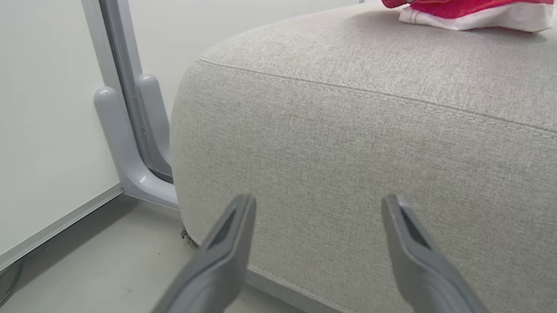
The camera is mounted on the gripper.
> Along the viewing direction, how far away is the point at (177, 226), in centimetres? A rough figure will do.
63 centimetres
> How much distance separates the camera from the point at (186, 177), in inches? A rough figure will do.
15 inches
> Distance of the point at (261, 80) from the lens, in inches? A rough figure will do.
12 inches
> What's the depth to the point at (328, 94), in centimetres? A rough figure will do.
26 centimetres
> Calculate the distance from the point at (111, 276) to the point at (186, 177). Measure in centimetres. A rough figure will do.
28 centimetres
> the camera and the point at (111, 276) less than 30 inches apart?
yes
